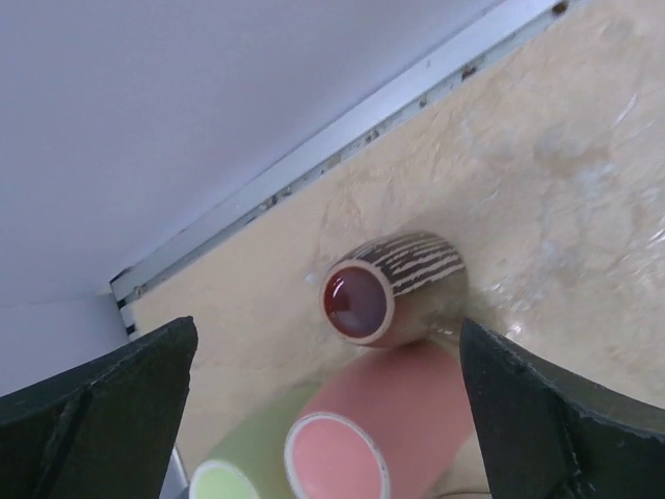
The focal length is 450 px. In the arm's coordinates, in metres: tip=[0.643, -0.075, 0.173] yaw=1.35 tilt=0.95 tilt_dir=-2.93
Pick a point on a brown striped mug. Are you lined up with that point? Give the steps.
Brown striped mug: pixel (395, 285)
Going straight down, the gripper lands at: (418, 301)
Gap right in the image: about -0.006 m
Gap up in the image: about 0.009 m
Image right, in the arm's axes = (cos(yaw), sin(yaw)) = (cos(1.35), sin(1.35)) = (0.219, 0.976)
Image up, in the arm's axes = (-sin(yaw), cos(yaw)) = (-0.976, 0.219)
Move = gap right * image right + gap up * image up = -0.006 * (0.219, 0.976) + 0.009 * (-0.976, 0.219) = (-0.010, -0.004) m
New position = tip + move = (0.643, -0.075) + (-0.010, -0.004) = (0.633, -0.079) m
Distance to move = sqrt((-0.010)^2 + (-0.004)^2) = 0.011 m
Lined up (within 0.02 m)? 0.011 < 0.02, so yes
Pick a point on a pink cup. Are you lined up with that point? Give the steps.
Pink cup: pixel (382, 428)
Going straight down, the gripper lands at: (418, 301)
Gap right in the image: about -0.008 m
Gap up in the image: about -0.056 m
Image right, in the arm's axes = (cos(yaw), sin(yaw)) = (cos(1.35), sin(1.35)) = (0.219, 0.976)
Image up, in the arm's axes = (-sin(yaw), cos(yaw)) = (-0.976, 0.219)
Move = gap right * image right + gap up * image up = -0.008 * (0.219, 0.976) + (-0.056) * (-0.976, 0.219) = (0.053, -0.020) m
New position = tip + move = (0.643, -0.075) + (0.053, -0.020) = (0.696, -0.095) m
Distance to move = sqrt(0.053^2 + (-0.020)^2) = 0.057 m
Lined up (within 0.02 m)? 0.057 >= 0.02, so no
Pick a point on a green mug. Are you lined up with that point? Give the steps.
Green mug: pixel (242, 473)
Going straight down, the gripper lands at: (418, 301)
Gap right in the image: about -0.087 m
Gap up in the image: about -0.094 m
Image right, in the arm's axes = (cos(yaw), sin(yaw)) = (cos(1.35), sin(1.35)) = (0.219, 0.976)
Image up, in the arm's axes = (-sin(yaw), cos(yaw)) = (-0.976, 0.219)
Move = gap right * image right + gap up * image up = -0.087 * (0.219, 0.976) + (-0.094) * (-0.976, 0.219) = (0.073, -0.105) m
New position = tip + move = (0.643, -0.075) + (0.073, -0.105) = (0.716, -0.180) m
Distance to move = sqrt(0.073^2 + (-0.105)^2) = 0.128 m
Lined up (within 0.02 m)? 0.128 >= 0.02, so no
